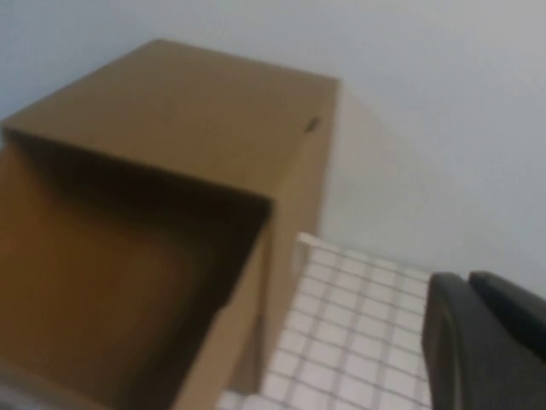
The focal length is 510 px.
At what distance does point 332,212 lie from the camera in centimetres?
82.8

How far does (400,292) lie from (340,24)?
401 millimetres

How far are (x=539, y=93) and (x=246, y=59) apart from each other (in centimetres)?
37.9

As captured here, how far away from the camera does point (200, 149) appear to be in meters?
0.518

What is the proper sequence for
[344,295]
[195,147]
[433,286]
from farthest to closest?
1. [344,295]
2. [195,147]
3. [433,286]

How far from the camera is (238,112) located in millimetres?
600

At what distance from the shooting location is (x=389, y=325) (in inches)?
28.76

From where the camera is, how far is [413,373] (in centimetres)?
66.3

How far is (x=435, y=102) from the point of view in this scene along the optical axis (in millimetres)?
675

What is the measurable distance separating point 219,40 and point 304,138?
0.247 m

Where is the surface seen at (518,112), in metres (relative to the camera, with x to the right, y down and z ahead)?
(0.314, -0.123, 0.648)

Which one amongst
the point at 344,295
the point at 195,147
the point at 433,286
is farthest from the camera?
the point at 344,295

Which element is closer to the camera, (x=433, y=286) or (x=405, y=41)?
(x=433, y=286)

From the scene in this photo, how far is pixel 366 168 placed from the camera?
76.5 cm

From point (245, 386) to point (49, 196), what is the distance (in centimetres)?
31.1

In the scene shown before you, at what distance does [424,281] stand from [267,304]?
385 millimetres

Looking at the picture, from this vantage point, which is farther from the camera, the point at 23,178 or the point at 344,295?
the point at 344,295

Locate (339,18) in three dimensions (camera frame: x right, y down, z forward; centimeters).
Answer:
(9.2, -24.3, 65.5)

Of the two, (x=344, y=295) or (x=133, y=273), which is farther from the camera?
(x=344, y=295)

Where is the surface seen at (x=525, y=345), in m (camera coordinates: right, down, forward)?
(0.043, 0.022, 0.085)

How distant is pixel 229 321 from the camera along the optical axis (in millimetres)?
434

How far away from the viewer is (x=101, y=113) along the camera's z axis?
1.845ft

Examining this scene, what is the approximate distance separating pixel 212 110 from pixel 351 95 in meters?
0.215
